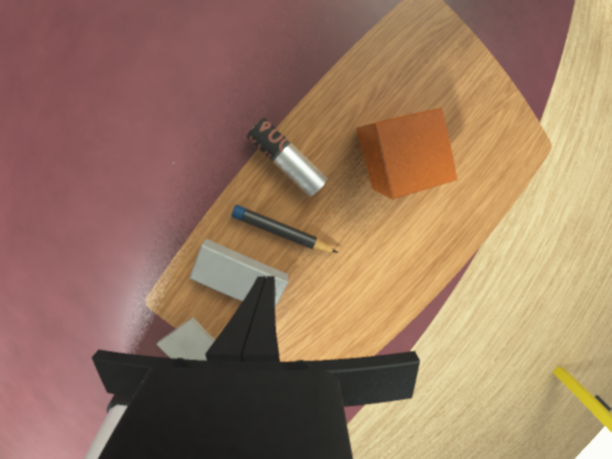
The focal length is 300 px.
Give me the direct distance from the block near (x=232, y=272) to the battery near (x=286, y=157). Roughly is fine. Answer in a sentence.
The real-world distance between the block near (x=232, y=272) and the battery near (x=286, y=157) is approximately 4 inches.

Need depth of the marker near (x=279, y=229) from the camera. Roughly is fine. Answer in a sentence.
From the viewpoint of this photo, the marker near (x=279, y=229) is 10 inches away.

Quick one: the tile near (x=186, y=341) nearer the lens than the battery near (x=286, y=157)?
No

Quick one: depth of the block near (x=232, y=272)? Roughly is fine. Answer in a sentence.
The camera is separated from the block near (x=232, y=272) by 10 inches.

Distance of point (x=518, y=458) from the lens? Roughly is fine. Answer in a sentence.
From the viewpoint of this photo, point (x=518, y=458) is 60 inches away.

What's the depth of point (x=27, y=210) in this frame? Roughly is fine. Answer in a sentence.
Point (x=27, y=210) sits 9 inches from the camera.

